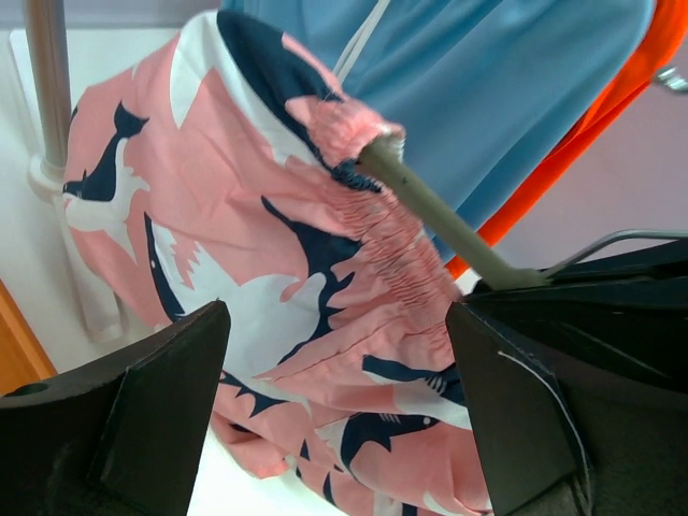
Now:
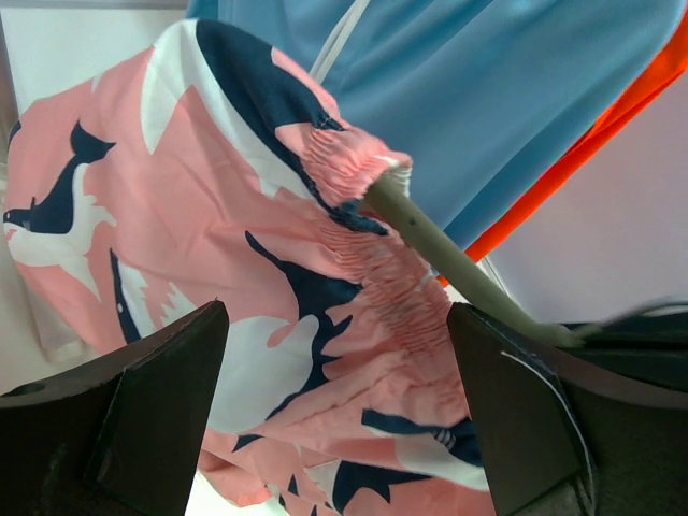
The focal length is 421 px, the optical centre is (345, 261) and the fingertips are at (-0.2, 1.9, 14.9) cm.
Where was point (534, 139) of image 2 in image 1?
[527, 134]
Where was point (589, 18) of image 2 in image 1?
[573, 25]
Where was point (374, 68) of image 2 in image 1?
[387, 74]
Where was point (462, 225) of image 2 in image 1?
[470, 209]
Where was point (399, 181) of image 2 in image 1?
[395, 151]
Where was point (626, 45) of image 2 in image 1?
[604, 47]
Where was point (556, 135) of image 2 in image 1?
[545, 131]
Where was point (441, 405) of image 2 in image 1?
[432, 351]
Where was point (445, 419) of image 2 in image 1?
[436, 364]
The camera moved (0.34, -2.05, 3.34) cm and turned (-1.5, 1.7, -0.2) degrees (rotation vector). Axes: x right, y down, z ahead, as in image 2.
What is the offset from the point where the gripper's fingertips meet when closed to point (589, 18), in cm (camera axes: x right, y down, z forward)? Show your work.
Same point in image 1: (573, 25)
Lens distortion: small
Without the rotation = (573, 25) rotated by (1.5, -1.7, 0.2) degrees = (561, 15)
Shift in x = 561 - 589 = -28 px
Pixels from centre = 561 - 345 = 216 px
Depth = (focal length · move right - pixels from centre · move ahead) / shift = (421 · 0.34 - 216 · 3.34) / (-28) = (143.14 - 721.44) / (-28) = -578.3 / (-28) = 20.7 cm
Right of the camera ≈ 12.2 cm
Down from the camera ≈ -12.2 cm
Offset = (right, down, depth) - fingertips = (12.2, -12.2, 20.7) - (-0.2, 1.9, 14.9) = (12.4, -14.1, 5.8) cm
Between the fingers? no
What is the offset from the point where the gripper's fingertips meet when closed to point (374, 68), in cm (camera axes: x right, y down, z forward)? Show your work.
Same point in image 1: (387, 74)
Lens distortion: small
Without the rotation = (387, 74) rotated by (1.5, -1.7, 0.2) degrees = (376, 61)
Shift in y = 61 - 68 = -7 px, too small to triangulate
Estimated depth ≈ 31.1 cm
Right of the camera ≈ 2.2 cm
Down from the camera ≈ -14.4 cm
Offset = (right, down, depth) - fingertips = (2.2, -14.4, 31.1) - (-0.2, 1.9, 14.9) = (2.4, -16.3, 16.2) cm
Between the fingers? no
